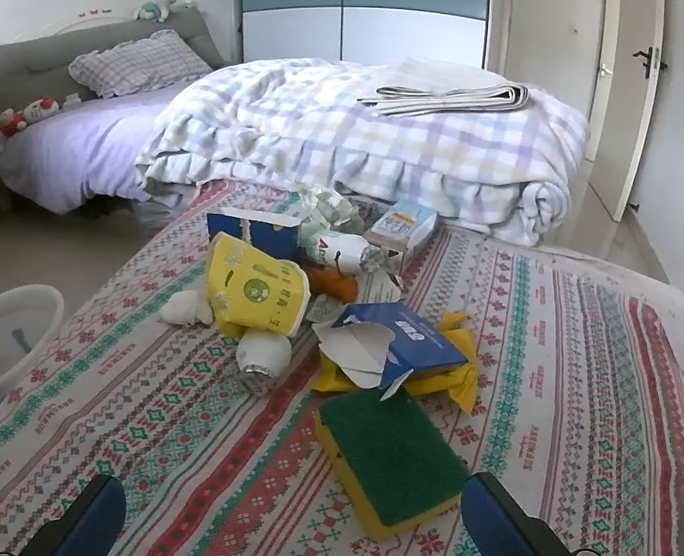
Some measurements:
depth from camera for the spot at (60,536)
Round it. That's 6 centimeters.
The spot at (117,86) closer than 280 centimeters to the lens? yes
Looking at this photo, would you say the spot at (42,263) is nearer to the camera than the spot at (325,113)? no
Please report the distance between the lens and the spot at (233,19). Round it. The depth is 241 centimeters.
